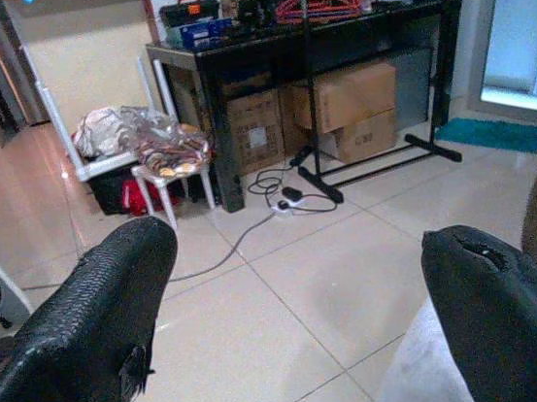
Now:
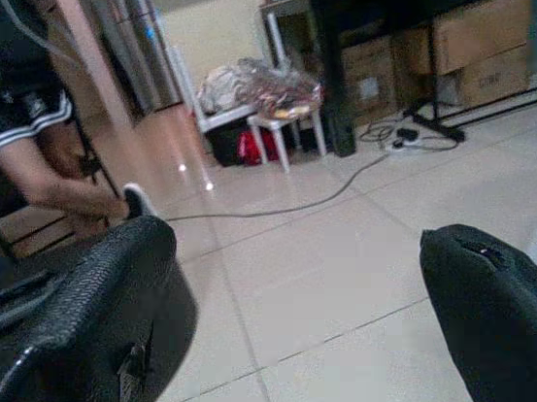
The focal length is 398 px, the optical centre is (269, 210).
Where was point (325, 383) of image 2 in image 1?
out of view
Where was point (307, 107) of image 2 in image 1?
[194, 165]
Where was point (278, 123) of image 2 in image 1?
[163, 181]
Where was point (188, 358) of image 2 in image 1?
out of view
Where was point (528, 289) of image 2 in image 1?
on the gripper
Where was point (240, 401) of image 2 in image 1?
out of view
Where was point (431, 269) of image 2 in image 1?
on the gripper
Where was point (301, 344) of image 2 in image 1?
out of view
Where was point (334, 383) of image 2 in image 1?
out of view
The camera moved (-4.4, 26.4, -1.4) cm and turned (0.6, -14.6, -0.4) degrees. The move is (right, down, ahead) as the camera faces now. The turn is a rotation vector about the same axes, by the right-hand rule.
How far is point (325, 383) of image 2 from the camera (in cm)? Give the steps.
In image 1: out of view, so can't triangulate
Estimated depth ≈ 83.5 cm
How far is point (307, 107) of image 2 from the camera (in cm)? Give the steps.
In image 1: (194, 165)
Lens distortion: small
Corrected for the turn = (194, 165) rotated by (-0.6, 14.6, 0.4) degrees = (297, 170)
Shift in y = 170 - 107 = 63 px
Pixels from centre = 170 - 210 = -40 px
Depth = (focal length × move down - pixels from centre × move ahead) / shift = (398 × 26.4 - (-40) × (-1.4)) / 63 = (10507.2 - 56) / 63 = 10451.2 / 63 = 165.9 cm
